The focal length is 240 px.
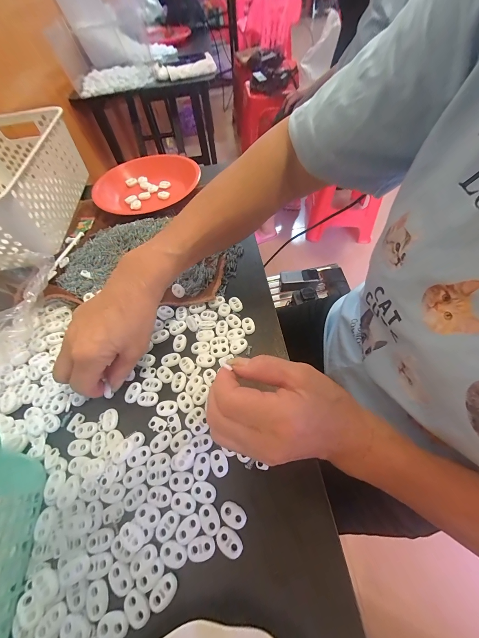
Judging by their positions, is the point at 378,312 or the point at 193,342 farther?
the point at 193,342

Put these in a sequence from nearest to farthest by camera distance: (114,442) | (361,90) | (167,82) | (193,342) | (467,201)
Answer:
(467,201) → (361,90) → (114,442) → (193,342) → (167,82)

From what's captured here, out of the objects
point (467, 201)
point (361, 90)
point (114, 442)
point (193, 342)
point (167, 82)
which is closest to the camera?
point (467, 201)

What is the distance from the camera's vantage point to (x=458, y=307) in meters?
0.186

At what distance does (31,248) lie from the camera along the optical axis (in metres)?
0.374

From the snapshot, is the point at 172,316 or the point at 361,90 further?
the point at 172,316

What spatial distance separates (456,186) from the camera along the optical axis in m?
0.174

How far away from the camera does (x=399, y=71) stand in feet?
0.598

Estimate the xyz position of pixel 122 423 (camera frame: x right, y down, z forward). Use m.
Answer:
(-0.123, 0.111, 0.256)

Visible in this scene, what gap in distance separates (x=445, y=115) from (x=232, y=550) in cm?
37.0

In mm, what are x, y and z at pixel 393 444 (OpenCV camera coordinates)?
(112, 91, 177)

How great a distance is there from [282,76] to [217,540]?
220.0 centimetres

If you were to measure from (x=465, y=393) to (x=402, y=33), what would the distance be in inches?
10.46

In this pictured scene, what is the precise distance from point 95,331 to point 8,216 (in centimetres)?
26.7

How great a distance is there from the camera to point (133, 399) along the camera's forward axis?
0.877ft

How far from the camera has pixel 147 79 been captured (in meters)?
0.859

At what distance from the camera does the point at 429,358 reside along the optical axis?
8.05 inches

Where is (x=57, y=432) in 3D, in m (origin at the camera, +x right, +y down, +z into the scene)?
(-0.193, 0.120, 0.257)

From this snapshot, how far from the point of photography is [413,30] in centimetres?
17.2

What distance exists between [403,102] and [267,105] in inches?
73.02

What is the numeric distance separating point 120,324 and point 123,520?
170 mm

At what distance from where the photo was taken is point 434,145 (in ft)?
0.626

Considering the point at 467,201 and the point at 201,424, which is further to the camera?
the point at 201,424
